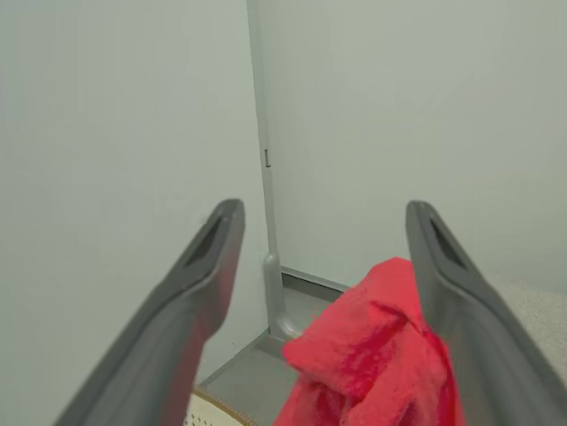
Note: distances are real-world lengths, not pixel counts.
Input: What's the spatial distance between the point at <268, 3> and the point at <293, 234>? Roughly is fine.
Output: 55 centimetres.
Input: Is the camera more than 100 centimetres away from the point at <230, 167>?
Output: No.
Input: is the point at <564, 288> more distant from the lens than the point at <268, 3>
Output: No.
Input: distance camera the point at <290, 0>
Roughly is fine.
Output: 82 centimetres.
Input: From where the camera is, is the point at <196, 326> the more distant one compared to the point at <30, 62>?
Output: No.
